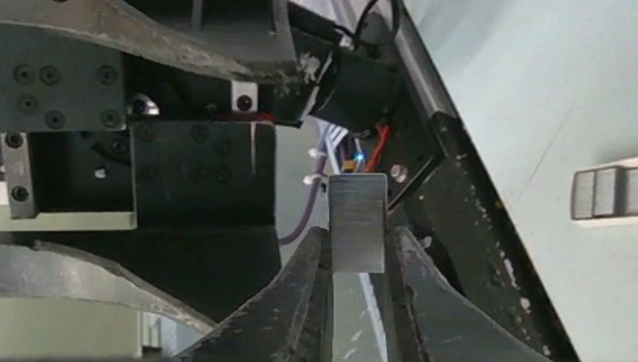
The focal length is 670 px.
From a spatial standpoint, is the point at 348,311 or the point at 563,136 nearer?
the point at 563,136

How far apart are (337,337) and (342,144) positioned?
175 mm

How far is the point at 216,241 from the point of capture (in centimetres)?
22.6

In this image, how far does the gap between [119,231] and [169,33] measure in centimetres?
8.7

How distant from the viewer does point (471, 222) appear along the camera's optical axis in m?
0.446

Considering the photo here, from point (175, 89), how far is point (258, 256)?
71 mm

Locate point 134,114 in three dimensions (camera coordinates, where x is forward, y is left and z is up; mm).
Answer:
(239, 64, 23)

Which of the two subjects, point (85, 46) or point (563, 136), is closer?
point (85, 46)

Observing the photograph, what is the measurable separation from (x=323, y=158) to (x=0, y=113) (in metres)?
0.427

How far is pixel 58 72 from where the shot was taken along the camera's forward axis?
0.740ft

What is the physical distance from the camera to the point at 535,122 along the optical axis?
0.423 metres

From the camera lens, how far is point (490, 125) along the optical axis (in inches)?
18.05

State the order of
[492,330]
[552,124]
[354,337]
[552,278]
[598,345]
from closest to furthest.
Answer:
[492,330], [598,345], [552,278], [552,124], [354,337]

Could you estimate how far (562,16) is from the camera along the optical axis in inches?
16.76

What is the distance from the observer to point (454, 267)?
1.476 ft

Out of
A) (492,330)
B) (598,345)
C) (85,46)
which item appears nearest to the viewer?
(492,330)

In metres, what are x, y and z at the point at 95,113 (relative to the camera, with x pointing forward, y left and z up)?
(0.231, 0.075, 0.023)

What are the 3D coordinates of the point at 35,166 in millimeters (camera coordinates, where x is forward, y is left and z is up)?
(246, 101, 6)

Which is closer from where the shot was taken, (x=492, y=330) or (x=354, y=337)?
(x=492, y=330)

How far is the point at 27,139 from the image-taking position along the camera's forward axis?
24.0 centimetres

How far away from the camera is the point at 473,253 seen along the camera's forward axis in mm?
439

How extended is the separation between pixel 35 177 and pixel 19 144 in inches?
0.51

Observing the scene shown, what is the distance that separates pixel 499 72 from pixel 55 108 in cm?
32.2
